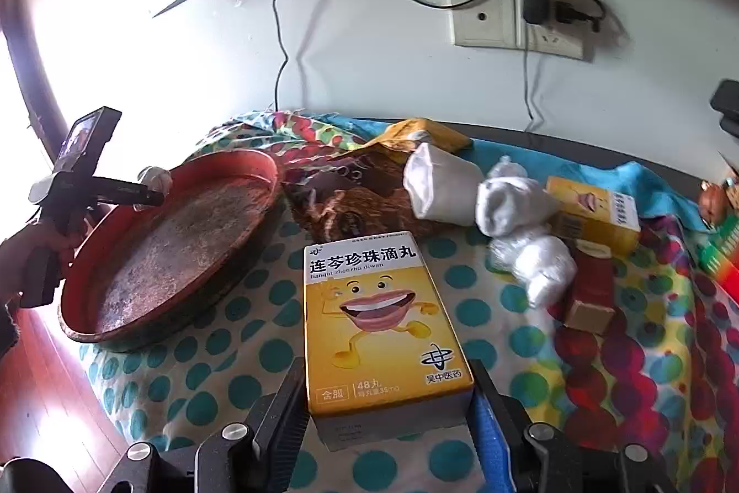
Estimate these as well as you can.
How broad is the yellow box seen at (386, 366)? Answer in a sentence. I'd say 4.9 centimeters.
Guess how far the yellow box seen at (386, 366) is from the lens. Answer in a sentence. I'd say 10.3 centimeters.
